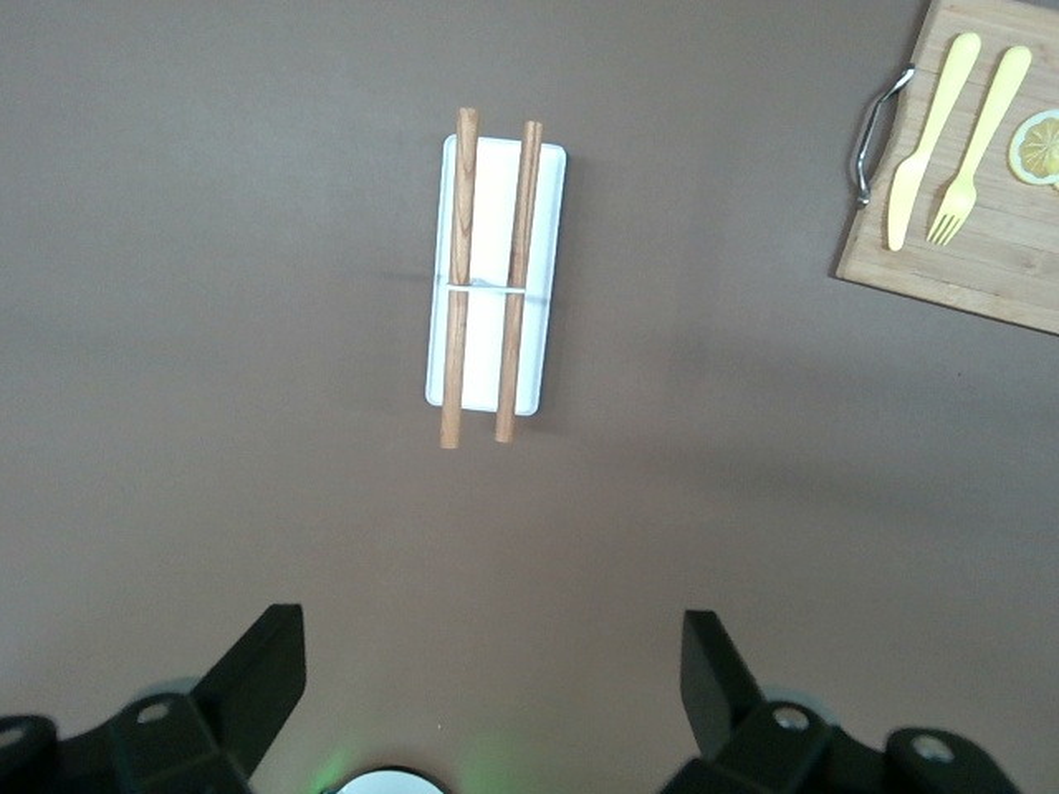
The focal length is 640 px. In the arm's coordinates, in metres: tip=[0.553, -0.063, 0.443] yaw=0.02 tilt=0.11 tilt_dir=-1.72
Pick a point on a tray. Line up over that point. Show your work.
Tray: at (546, 282)
Where the gripper would land: (532, 377)
Offset right in the image ≈ 0.016 m
Offset up in the image ≈ 0.087 m
Image right, in the arm's axes = (cos(yaw), sin(yaw)) = (cos(0.02), sin(0.02)) = (1.000, 0.020)
Image up, in the arm's axes = (-sin(yaw), cos(yaw)) = (-0.020, 1.000)
Move = offset right × image right + offset up × image up = 0.016 × (1.000, 0.020) + 0.087 × (-0.020, 1.000) = (0.014, 0.087) m
Goal = tip + move = (0.553, -0.063) + (0.014, 0.087) = (0.567, 0.024) m
Distance to move = √(0.014² + 0.087²) = 0.088 m
Lined up already (within 0.02 m)? 0.088 ≥ 0.02, so no
